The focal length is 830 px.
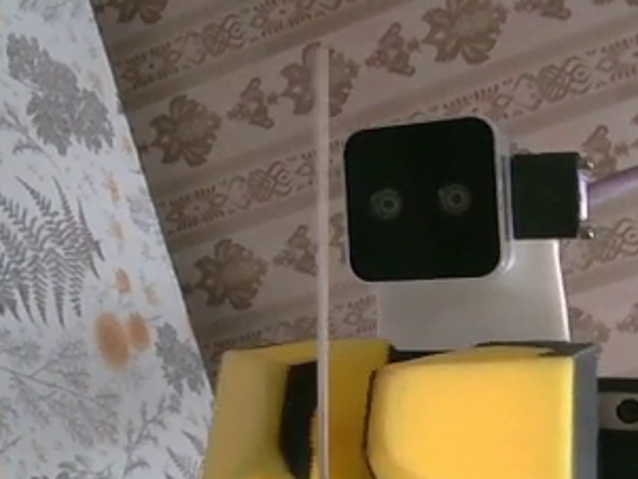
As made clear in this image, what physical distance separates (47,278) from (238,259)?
0.849 ft

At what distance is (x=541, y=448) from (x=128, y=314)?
1.682ft

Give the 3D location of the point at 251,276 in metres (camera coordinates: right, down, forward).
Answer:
(-0.063, 0.035, 0.762)

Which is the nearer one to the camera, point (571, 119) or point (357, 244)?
point (357, 244)

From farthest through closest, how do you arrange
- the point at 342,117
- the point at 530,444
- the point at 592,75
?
the point at 342,117 > the point at 592,75 > the point at 530,444

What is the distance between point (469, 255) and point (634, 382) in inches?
1.98

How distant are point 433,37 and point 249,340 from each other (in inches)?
12.48

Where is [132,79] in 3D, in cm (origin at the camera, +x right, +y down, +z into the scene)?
(-17.8, -15.2, 78.6)

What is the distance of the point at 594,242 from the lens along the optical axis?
2.232 ft

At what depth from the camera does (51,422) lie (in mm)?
481

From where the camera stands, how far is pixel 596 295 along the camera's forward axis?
2.235ft

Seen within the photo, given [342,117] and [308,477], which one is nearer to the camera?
[308,477]

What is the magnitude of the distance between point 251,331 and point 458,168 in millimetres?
574

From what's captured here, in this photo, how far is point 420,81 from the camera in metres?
0.714

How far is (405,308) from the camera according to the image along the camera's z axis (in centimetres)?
21.3

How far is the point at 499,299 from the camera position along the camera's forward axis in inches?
8.15

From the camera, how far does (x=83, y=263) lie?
57.3cm

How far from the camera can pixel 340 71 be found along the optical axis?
28.83 inches

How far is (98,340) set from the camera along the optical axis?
1.839 ft

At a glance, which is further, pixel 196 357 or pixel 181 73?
pixel 181 73

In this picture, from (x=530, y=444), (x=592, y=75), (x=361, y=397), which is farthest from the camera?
(x=592, y=75)

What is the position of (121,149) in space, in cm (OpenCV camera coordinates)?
(-16.3, -7.4, 68.4)

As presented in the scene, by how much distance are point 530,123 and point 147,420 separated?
39.1cm
